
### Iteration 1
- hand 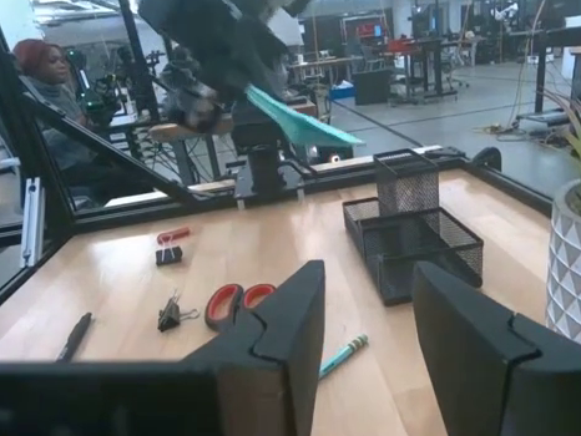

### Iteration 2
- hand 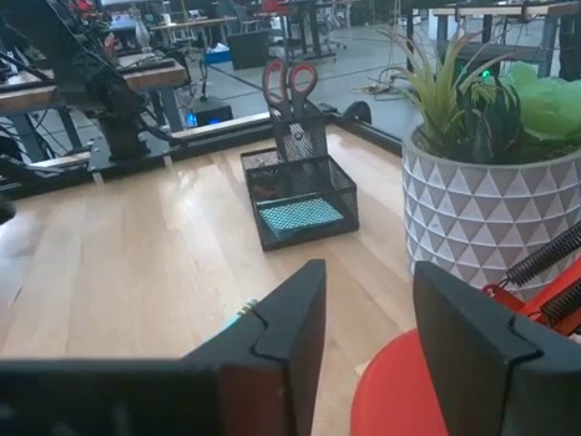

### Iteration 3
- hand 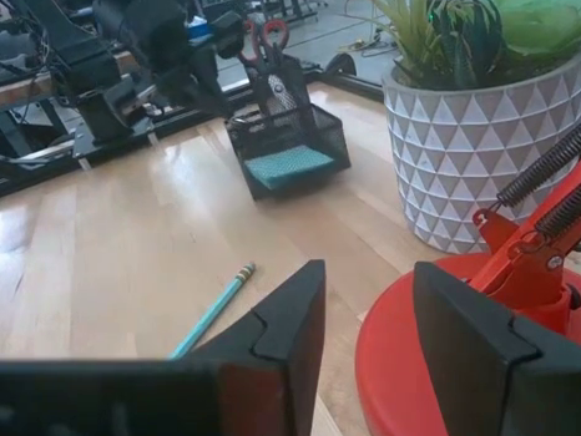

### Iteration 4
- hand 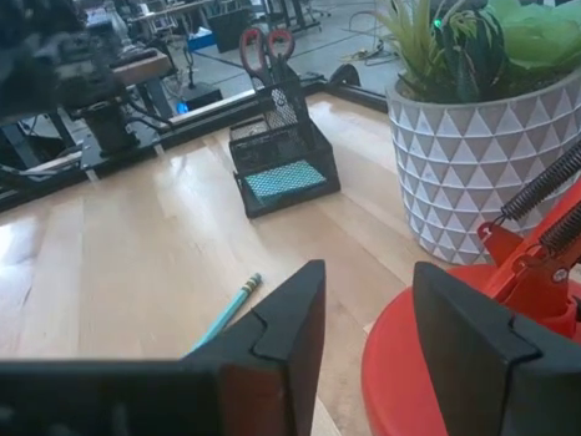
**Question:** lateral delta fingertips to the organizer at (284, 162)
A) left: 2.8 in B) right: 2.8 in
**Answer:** A) left: 2.8 in

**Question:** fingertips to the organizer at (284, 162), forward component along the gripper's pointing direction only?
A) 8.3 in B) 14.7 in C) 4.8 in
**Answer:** B) 14.7 in

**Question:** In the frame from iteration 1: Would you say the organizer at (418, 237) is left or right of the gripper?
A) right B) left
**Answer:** A) right

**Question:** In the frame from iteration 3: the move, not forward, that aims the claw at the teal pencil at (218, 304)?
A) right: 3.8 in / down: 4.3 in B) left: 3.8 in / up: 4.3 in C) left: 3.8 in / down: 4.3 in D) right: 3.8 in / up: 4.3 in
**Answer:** C) left: 3.8 in / down: 4.3 in

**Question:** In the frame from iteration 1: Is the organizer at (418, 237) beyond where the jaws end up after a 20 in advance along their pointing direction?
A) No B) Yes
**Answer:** A) No

